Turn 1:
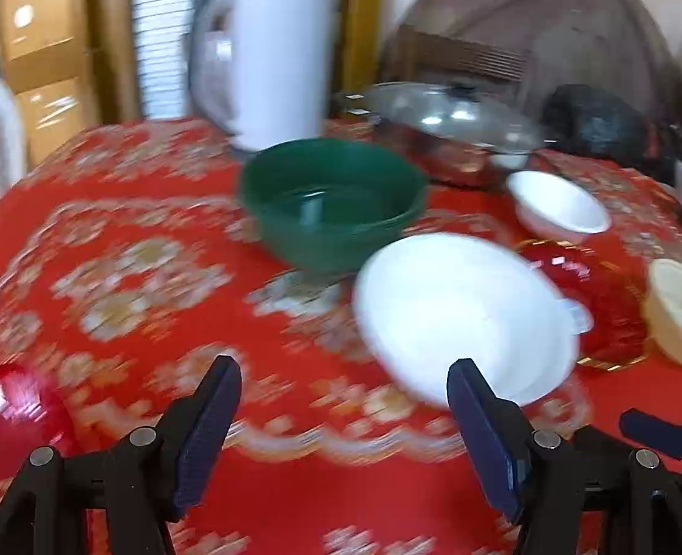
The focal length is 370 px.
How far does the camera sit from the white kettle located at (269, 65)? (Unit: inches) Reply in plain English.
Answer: Roughly 15.0 inches.
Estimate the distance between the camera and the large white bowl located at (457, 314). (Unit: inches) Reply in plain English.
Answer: Depth: 11.2 inches.
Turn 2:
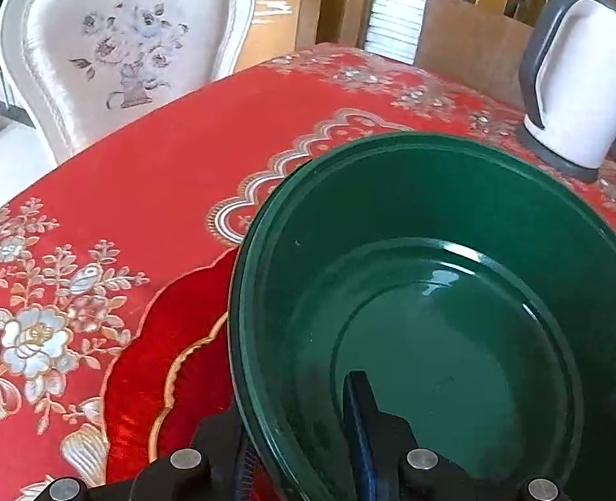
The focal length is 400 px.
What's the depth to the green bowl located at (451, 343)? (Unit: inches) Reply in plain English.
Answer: Approximately 6.5 inches.
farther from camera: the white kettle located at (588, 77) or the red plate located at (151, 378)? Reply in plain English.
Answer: That's the white kettle.
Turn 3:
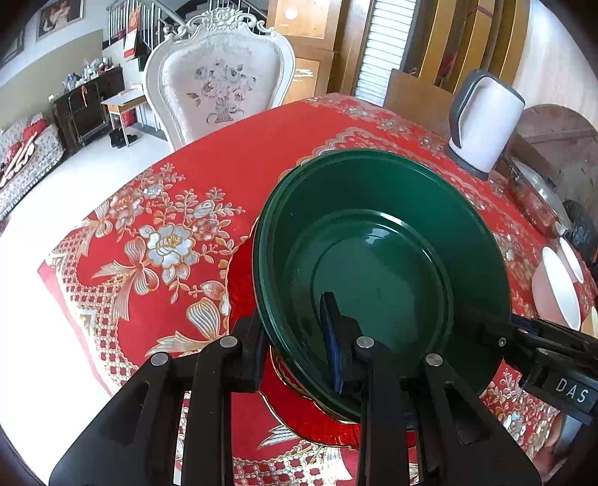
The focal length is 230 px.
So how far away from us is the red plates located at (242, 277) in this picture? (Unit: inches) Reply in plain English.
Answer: Estimated at 5.2 inches.
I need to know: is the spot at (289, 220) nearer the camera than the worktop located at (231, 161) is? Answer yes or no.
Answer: Yes.
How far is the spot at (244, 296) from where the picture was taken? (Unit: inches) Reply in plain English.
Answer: Somewhere near 4.9 inches.
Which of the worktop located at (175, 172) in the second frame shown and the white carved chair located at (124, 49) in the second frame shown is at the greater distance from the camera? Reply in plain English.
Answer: The white carved chair is deeper.
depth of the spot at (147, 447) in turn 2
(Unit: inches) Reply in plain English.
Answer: Roughly 5.3 inches from the viewpoint.
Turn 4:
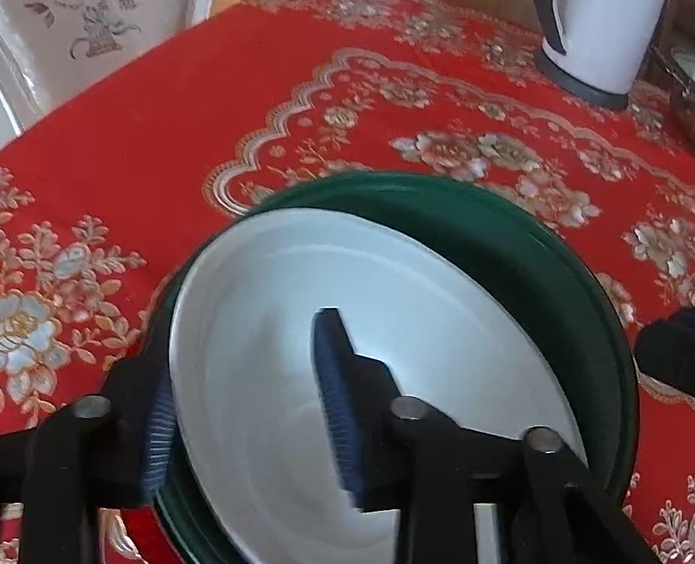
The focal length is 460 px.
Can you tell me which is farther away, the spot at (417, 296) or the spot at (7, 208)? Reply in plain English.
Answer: The farther one is the spot at (7, 208).
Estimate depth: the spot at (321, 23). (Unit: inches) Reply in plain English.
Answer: The spot at (321, 23) sits about 18.4 inches away.
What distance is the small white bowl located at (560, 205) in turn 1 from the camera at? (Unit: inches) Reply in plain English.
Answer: It's roughly 16.4 inches from the lens.
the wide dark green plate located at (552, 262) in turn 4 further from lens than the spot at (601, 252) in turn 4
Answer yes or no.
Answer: No.
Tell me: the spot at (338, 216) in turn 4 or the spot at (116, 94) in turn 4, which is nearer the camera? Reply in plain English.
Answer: The nearer one is the spot at (338, 216) in turn 4.
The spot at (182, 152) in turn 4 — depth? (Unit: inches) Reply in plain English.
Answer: Close to 11.6 inches.
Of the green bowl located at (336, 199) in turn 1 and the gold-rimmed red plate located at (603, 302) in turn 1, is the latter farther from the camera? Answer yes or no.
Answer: No.
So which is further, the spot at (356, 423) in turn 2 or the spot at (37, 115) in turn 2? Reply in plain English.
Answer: The spot at (37, 115) in turn 2 lies farther out.
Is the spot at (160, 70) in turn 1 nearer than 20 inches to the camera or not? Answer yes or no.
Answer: No.
